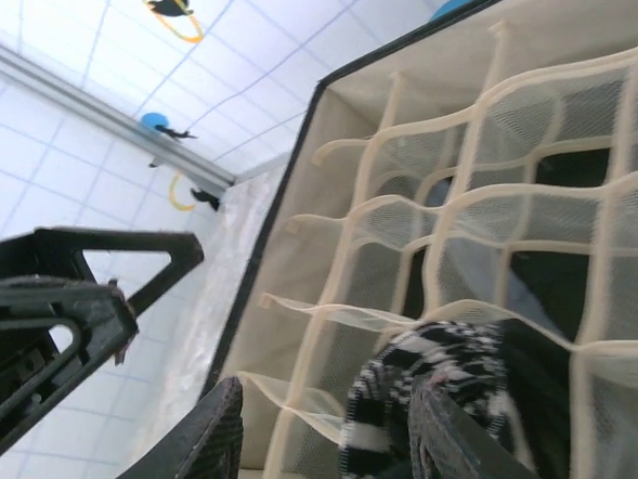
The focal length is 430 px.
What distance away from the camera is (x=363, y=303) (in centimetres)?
29.3

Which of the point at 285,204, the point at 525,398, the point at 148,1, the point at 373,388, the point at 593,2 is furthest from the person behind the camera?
the point at 148,1

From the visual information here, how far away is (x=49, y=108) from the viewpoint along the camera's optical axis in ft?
2.240

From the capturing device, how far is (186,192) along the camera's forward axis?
2.658 feet

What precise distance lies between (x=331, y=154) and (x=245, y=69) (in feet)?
0.789

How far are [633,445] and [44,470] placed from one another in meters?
0.775

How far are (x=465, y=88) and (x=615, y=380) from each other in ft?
0.711

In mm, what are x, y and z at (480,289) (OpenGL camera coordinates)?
(92, -29, -240)

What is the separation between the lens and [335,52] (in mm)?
451

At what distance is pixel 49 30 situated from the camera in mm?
565

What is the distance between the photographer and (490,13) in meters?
0.247

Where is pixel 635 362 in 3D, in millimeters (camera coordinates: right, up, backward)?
(107, -42, -142)

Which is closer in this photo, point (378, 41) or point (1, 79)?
point (378, 41)

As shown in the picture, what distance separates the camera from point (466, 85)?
29.9 cm

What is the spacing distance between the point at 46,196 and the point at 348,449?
27.17 inches

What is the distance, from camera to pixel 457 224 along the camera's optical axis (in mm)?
229

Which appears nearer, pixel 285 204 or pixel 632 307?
pixel 632 307

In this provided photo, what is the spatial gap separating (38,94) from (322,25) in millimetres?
515

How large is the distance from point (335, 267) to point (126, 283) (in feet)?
1.876

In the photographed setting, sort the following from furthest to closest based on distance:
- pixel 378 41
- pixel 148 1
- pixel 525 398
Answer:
pixel 148 1 → pixel 378 41 → pixel 525 398

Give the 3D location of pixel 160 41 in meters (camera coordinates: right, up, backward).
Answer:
(-0.195, 0.244, -0.520)

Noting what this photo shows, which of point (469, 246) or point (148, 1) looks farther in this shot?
point (148, 1)

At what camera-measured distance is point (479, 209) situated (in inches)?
8.88
